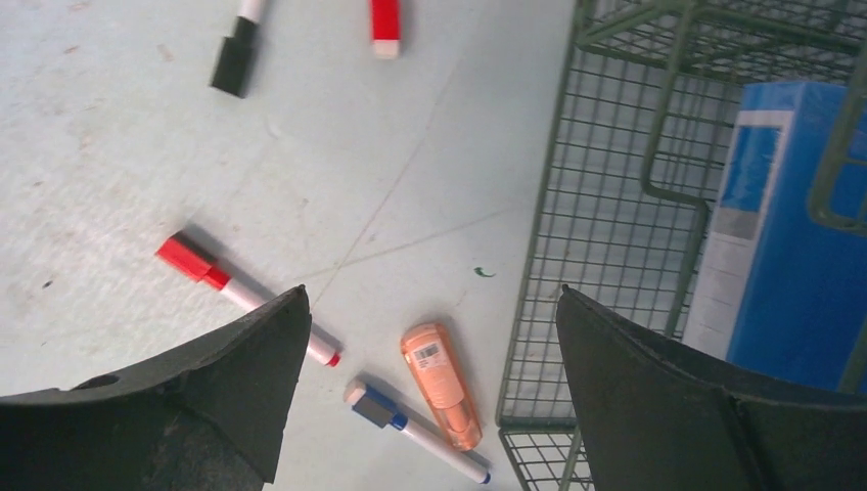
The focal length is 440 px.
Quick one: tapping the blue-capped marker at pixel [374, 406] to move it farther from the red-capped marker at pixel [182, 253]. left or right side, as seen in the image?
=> Left
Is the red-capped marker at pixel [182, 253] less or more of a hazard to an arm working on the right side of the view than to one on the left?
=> Less
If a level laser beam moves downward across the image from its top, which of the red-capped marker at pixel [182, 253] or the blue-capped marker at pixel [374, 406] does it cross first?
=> The red-capped marker
